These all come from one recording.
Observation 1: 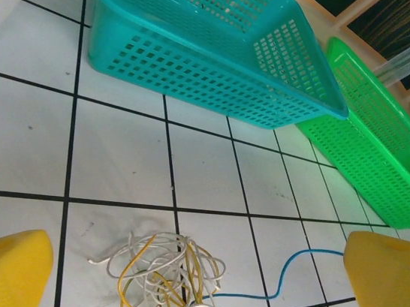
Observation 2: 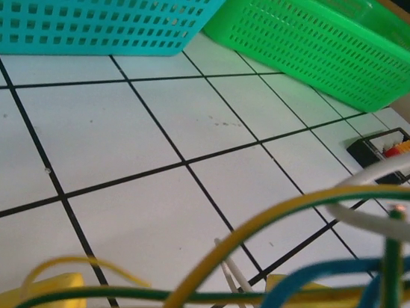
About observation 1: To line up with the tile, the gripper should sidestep left.
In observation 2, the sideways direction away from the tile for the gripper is right.
